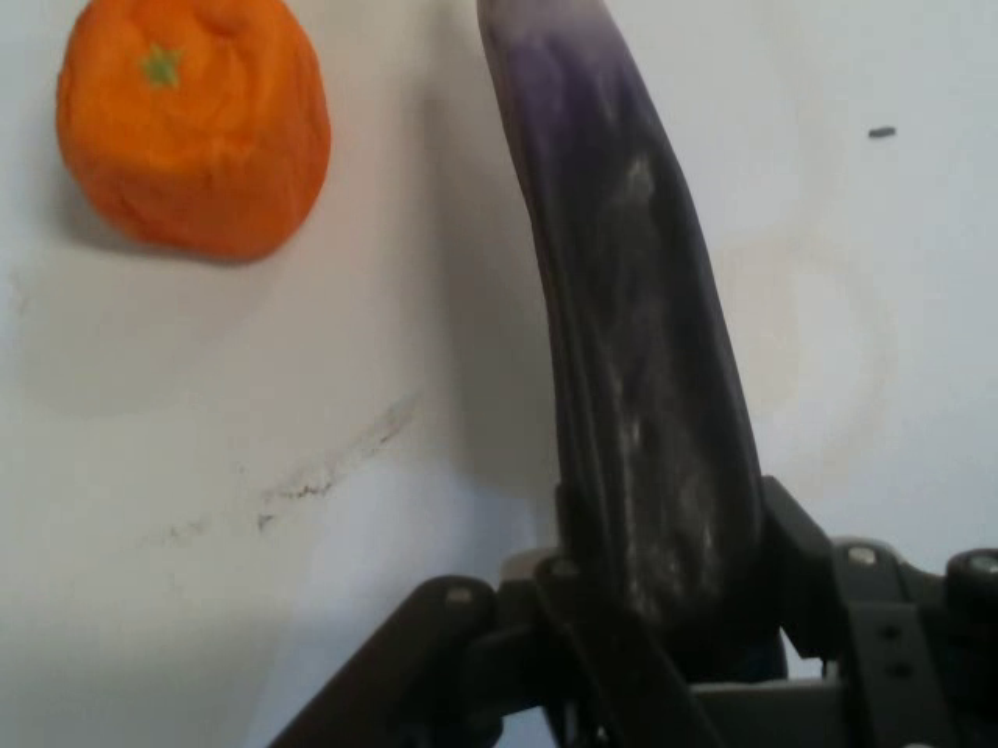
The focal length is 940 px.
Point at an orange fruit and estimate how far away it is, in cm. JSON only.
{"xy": [192, 117], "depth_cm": 20.0}
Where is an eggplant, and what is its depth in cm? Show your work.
Location: (660, 510)
Opposite edges: (551, 330), (719, 304)
Size in the image = √((719 - 551)² + (330 - 304)²) = 170 px
True size ≈ 3.2 cm
Distance from the camera = focal length × true size / size in the image = 940 × 3.2 / 170 = 17.7 cm
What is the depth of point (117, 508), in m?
0.230
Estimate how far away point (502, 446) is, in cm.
24.2
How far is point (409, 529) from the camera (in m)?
0.236
